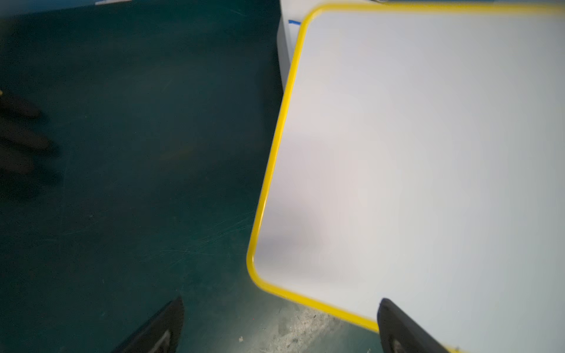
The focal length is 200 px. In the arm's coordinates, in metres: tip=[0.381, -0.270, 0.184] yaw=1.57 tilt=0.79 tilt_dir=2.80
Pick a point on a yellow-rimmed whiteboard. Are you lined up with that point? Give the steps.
Yellow-rimmed whiteboard: pixel (410, 207)
Spot straight below the gripper: (255, 280)
Offset right in the image: about 0.108 m
Offset up in the image: about 0.049 m
Image right, in the arm's axes = (cos(yaw), sin(yaw)) = (cos(1.57), sin(1.57)) = (0.001, 1.000)
Image up, in the arm's axes = (-sin(yaw), cos(yaw)) = (-1.000, 0.001)
Move = offset right * image right + offset up * image up = 0.108 * (0.001, 1.000) + 0.049 * (-1.000, 0.001) = (-0.049, 0.108) m
New position = tip + move = (0.381, -0.270) + (-0.049, 0.108) = (0.332, -0.162) m
Length of the move = sqrt((-0.049)^2 + 0.108^2) = 0.119 m
Lined up (within 0.02 m)? 0.119 >= 0.02, so no
